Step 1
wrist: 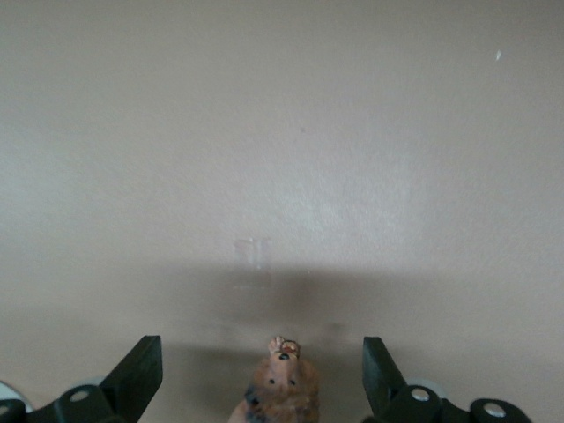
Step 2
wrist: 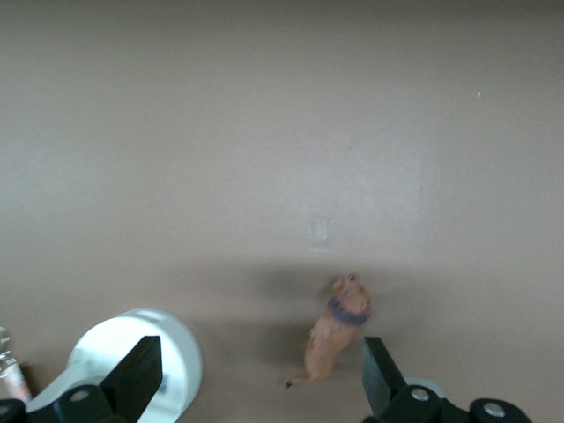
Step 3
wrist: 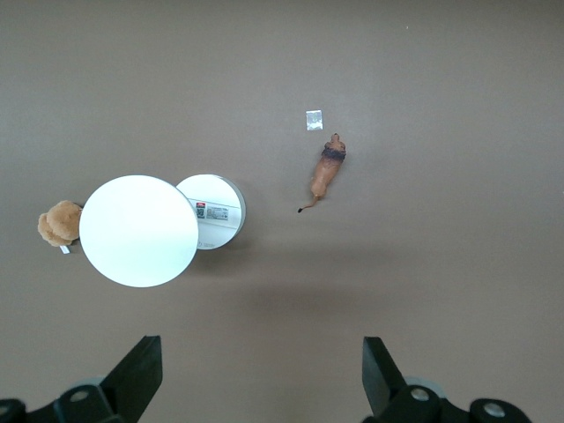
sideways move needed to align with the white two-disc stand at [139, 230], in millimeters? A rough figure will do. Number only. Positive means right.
-136
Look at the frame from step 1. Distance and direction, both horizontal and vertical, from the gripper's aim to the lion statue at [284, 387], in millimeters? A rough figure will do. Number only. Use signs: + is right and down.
(11, 7)
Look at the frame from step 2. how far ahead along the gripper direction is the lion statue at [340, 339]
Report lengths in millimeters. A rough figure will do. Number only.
110
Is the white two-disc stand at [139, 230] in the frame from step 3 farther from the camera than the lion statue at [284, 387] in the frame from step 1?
Yes
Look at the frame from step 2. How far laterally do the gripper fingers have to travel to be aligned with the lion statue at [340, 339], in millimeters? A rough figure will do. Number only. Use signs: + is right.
56
